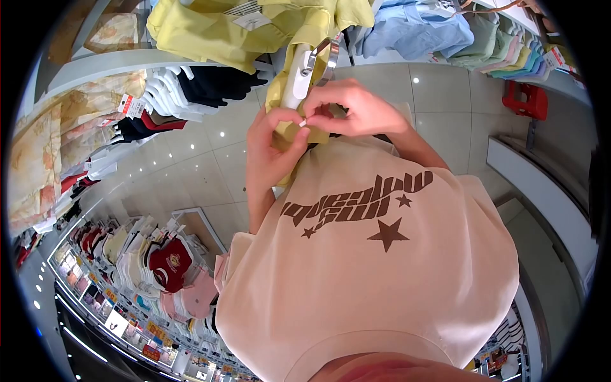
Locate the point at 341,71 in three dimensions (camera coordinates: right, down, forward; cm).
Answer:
(26.2, -93.9, 125.9)

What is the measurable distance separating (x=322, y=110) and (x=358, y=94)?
84 millimetres

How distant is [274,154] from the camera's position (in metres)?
0.268

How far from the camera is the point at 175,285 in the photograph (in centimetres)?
138.0

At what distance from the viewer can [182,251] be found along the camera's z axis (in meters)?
1.552

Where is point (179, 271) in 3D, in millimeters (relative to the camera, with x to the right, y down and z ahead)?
(-1221, 733, 1477)

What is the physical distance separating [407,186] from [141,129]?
1302 mm

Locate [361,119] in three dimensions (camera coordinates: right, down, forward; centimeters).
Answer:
(7.2, -9.9, 23.9)

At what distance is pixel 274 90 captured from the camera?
0.246 metres

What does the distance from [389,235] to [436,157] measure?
0.778 ft

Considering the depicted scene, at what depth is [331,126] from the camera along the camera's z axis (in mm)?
252

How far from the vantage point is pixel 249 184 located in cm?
30.7

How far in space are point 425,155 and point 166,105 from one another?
965 mm

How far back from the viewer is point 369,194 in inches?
10.63

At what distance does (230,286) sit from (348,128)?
28.6 centimetres

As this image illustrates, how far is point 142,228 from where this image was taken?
154.0 centimetres

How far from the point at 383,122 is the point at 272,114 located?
149 millimetres

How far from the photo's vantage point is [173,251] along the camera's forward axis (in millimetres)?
1475
